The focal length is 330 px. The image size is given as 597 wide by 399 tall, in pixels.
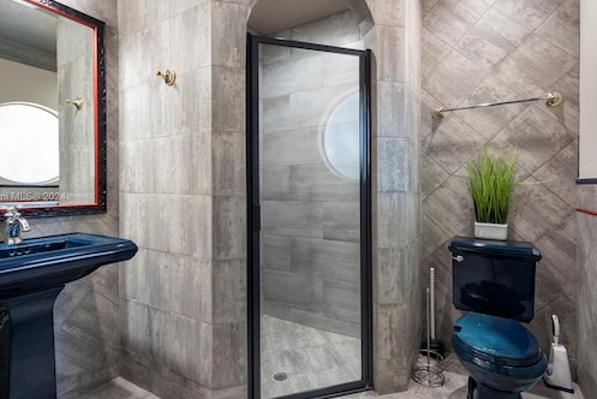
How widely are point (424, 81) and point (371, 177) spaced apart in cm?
102

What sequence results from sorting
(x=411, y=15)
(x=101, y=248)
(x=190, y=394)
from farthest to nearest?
(x=411, y=15), (x=190, y=394), (x=101, y=248)

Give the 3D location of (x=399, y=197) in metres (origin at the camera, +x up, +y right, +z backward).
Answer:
(0.01, 0.59, -1.95)

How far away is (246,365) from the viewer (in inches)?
67.6

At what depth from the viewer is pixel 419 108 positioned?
2390 millimetres

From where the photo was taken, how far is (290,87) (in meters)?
2.11

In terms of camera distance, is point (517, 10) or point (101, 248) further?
point (517, 10)

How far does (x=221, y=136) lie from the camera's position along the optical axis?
5.37ft

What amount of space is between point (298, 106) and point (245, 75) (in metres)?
0.61

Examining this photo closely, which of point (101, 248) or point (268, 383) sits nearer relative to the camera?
point (101, 248)

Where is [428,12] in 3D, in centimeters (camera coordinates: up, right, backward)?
(138, 96, -243)

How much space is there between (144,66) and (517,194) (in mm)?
2496

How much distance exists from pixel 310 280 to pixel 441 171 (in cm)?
124

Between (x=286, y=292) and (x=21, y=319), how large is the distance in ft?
4.73

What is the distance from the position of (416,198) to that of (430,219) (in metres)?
0.33

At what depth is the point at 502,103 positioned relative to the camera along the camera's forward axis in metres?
2.14

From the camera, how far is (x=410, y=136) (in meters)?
2.06

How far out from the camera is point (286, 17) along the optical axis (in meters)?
2.54

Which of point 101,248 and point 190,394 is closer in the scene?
point 101,248

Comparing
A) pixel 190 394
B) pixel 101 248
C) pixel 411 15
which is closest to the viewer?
pixel 101 248

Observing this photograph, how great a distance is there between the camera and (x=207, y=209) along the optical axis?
1.65 metres

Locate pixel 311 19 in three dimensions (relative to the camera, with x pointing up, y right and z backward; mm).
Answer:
(1398, 102, -2563)

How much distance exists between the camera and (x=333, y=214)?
2.29 meters
